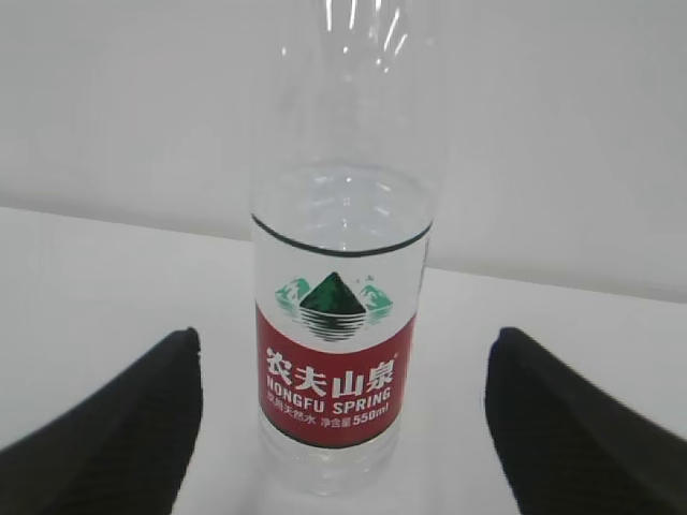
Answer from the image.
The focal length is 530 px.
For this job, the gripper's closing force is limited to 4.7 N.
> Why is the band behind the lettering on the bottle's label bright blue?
The band behind the lettering isn't blue; it is dark red.
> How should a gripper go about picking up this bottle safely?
Keep it upright and grip its sides gently but firmly, so the thin plastic isn't crushed.
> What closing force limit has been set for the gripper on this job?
The gripper's closing force is limited to 4.7 N.
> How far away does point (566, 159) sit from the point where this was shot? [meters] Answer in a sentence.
Measured from the camera, point (566, 159) is 0.328 metres away.
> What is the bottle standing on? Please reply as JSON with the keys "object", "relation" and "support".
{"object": "bottle", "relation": "on", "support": "white surface"}
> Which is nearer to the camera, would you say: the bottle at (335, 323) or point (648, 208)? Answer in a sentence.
Comparing the bottle at (335, 323) and point (648, 208), the smaller distance from the camera belongs to the bottle at (335, 323).
